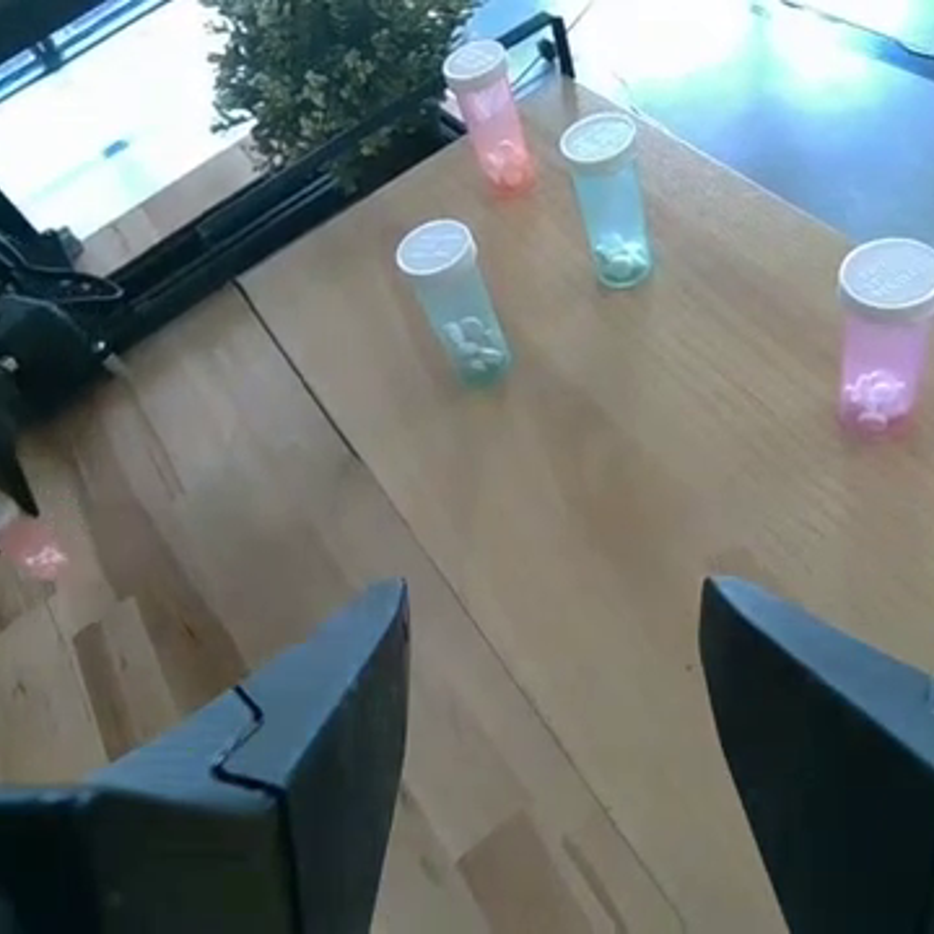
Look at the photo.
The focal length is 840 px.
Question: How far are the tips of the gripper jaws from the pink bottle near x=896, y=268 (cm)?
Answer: 16.5 cm

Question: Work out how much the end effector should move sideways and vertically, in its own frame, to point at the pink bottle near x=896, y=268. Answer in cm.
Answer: right: 9.7 cm; up: 2.7 cm

